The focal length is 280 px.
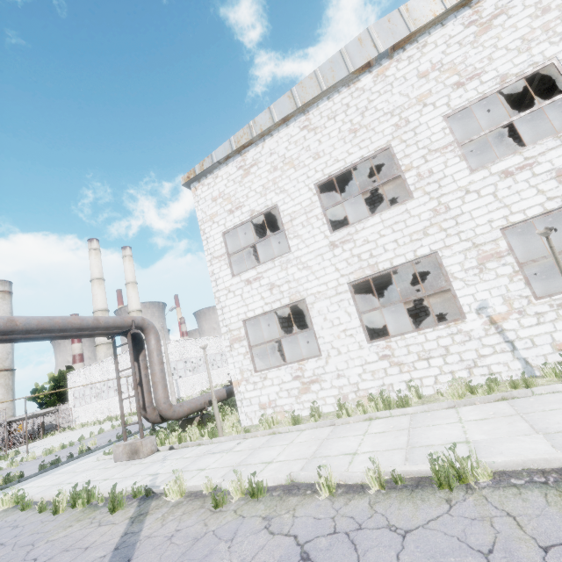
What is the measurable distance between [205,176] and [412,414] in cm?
1236

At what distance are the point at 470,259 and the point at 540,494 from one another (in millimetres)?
6344

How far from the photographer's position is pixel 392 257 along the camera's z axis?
905 cm

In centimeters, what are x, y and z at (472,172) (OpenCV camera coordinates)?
(567, -321, 830)

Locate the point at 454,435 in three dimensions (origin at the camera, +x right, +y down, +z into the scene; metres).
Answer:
(3.17, 2.84, 5.14)

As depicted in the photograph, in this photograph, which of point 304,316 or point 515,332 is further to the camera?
point 304,316

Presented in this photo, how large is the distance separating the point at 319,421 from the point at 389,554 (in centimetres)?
524

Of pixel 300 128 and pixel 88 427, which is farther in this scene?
pixel 88 427

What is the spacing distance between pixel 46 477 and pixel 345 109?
18.9 metres

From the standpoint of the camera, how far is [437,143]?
28.9 ft

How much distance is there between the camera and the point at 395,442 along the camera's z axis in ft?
18.3

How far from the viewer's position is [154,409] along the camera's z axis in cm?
1218

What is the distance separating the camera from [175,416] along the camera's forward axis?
11836 mm

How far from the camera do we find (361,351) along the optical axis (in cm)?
918

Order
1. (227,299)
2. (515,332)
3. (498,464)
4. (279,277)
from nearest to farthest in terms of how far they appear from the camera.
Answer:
1. (498,464)
2. (515,332)
3. (279,277)
4. (227,299)

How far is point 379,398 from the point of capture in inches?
308

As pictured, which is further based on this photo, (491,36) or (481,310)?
(491,36)

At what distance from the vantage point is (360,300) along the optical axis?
60.6ft

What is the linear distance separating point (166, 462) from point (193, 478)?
273 centimetres

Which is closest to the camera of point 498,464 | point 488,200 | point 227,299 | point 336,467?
point 498,464

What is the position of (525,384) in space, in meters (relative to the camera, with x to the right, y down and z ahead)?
(5.60, 2.36, 6.43)

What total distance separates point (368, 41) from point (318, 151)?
3.97m

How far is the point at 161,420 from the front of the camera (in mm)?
12344
